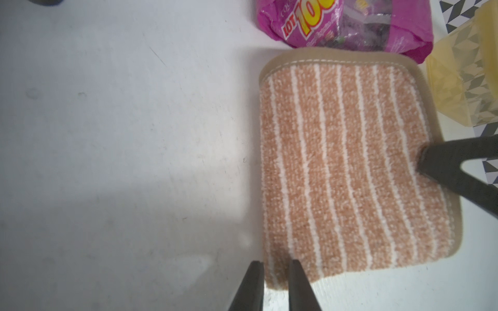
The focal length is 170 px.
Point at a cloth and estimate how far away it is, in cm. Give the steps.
Location: (350, 175)
Edge pixels: (348, 51), (365, 270)
Span in the image = sqrt((365 - 348)^2 + (270 - 51)^2) = 220 px
Physical span ≈ 12.6 cm
Depth = focal length * physical span / span in the image = 170 * 12.6 / 220 = 9.7 cm
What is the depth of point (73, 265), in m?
0.078
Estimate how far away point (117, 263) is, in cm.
8.5
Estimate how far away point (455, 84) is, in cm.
22.9
